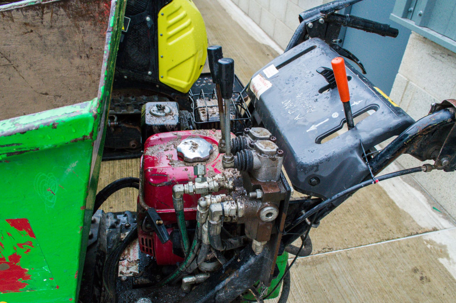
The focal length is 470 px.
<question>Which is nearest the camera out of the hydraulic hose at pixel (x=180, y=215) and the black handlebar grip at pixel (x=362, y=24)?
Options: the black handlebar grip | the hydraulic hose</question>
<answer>the hydraulic hose</answer>
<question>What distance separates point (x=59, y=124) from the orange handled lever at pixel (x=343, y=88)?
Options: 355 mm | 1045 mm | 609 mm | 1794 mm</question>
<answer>609 mm</answer>
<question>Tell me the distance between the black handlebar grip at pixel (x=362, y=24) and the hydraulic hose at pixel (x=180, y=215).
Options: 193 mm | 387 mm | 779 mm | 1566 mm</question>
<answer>779 mm</answer>
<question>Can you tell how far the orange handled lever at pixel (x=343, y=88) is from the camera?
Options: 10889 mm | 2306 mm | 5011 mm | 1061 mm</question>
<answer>1061 mm</answer>
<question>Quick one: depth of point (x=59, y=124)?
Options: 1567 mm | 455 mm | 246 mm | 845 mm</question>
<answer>845 mm</answer>
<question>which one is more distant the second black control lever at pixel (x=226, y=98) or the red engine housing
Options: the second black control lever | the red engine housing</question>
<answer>the red engine housing</answer>
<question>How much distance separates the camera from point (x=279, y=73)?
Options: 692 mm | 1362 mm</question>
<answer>1362 mm</answer>
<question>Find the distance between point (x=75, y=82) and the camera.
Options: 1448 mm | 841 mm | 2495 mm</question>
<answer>1448 mm</answer>
